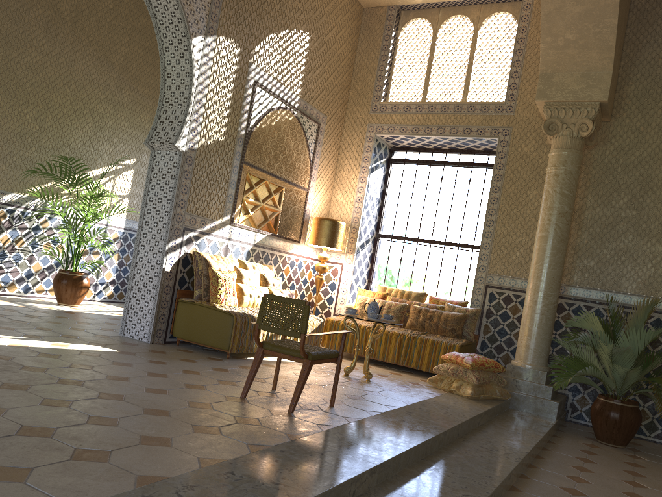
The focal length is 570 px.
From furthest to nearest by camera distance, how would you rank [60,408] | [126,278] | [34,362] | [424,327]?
1. [126,278]
2. [424,327]
3. [34,362]
4. [60,408]

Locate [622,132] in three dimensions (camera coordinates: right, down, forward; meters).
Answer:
(5.46, -2.17, 10.92)

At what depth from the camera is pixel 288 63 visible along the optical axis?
1153cm

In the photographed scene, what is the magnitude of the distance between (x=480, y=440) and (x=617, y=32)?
725cm

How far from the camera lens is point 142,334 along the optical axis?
917cm

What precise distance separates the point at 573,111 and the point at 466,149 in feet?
10.3

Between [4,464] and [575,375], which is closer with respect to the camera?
[4,464]

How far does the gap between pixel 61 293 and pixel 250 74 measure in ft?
20.1

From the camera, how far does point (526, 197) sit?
11568 millimetres

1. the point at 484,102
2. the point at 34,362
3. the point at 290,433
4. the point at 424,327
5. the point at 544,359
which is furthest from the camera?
the point at 484,102

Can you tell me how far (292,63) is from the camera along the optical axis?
11.6 meters

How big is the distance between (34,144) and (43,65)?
1671mm

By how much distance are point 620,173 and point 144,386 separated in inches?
364

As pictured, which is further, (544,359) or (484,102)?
(484,102)

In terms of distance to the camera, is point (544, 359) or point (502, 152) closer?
point (544, 359)

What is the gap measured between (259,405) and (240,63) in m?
6.46

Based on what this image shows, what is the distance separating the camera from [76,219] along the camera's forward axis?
12.4m

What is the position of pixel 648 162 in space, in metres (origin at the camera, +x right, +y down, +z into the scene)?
(5.81, -1.56, 10.63)

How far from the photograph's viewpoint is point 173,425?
4.88 m

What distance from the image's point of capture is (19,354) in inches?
263

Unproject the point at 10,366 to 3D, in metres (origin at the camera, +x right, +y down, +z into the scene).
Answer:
(-3.38, 1.24, 5.99)

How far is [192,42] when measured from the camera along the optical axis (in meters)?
9.16

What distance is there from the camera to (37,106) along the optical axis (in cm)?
1245
